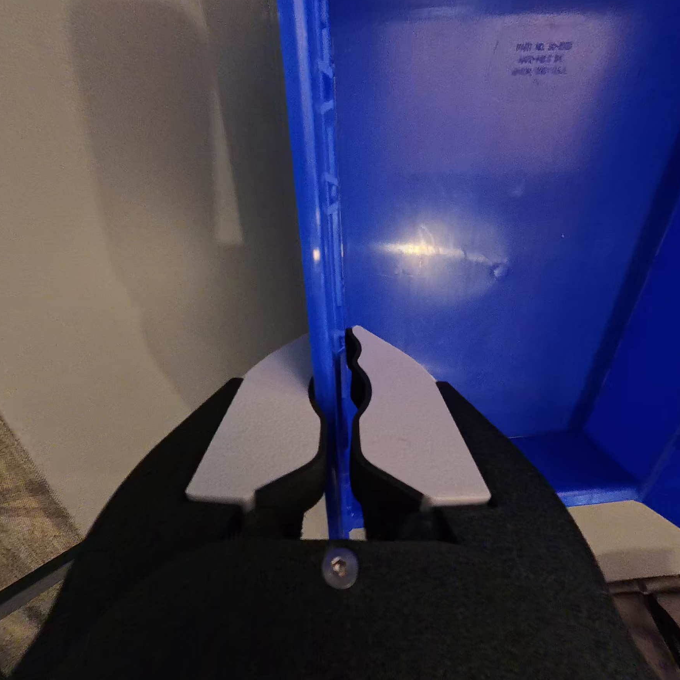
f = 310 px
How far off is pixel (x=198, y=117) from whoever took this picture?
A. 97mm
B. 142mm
B
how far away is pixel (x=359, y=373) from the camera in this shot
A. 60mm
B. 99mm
B
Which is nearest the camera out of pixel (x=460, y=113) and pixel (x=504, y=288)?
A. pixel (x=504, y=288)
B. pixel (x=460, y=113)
B
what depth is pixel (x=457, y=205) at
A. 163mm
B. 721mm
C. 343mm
A
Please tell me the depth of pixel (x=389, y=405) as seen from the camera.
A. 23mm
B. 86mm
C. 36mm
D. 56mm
B
